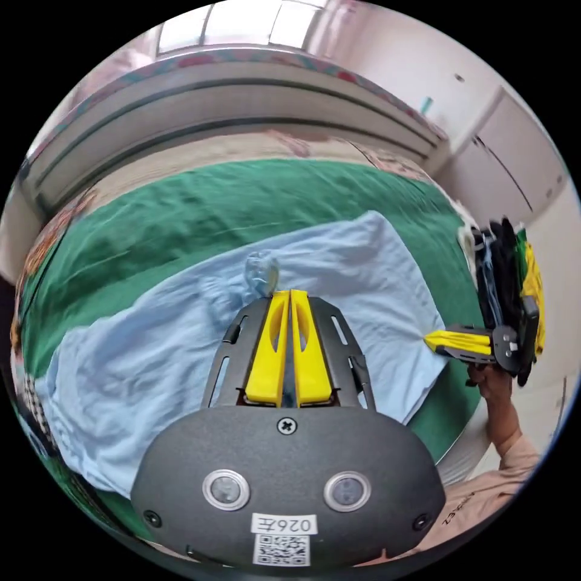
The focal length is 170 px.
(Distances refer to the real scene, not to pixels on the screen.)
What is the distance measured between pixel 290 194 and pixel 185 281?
363 mm

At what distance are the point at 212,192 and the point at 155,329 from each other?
36.5cm

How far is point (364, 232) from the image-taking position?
443mm

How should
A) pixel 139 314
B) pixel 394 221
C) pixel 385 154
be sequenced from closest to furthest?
1. pixel 139 314
2. pixel 394 221
3. pixel 385 154

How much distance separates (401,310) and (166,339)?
522 mm

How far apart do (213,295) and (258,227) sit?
0.20m

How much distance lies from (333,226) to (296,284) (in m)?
0.21

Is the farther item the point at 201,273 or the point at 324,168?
the point at 324,168

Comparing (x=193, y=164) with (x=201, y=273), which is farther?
(x=193, y=164)

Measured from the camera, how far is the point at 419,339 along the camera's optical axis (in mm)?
378

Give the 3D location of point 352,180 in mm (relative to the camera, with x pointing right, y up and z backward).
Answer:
(227, 439, -541)

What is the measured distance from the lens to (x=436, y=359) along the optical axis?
36.7cm

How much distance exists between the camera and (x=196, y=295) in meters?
0.29

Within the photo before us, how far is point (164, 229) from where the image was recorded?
328mm

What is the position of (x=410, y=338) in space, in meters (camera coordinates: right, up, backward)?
(0.303, -0.109, -0.371)

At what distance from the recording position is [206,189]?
1.239 feet

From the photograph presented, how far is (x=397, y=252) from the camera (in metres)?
0.45

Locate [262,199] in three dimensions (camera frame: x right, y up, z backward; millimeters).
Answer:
(-80, 260, -413)

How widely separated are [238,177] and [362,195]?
1.397 feet

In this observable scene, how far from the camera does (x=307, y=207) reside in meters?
0.44

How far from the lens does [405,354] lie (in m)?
0.35

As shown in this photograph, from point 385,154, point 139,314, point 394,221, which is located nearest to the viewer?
point 139,314

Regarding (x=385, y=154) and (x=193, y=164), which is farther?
(x=385, y=154)
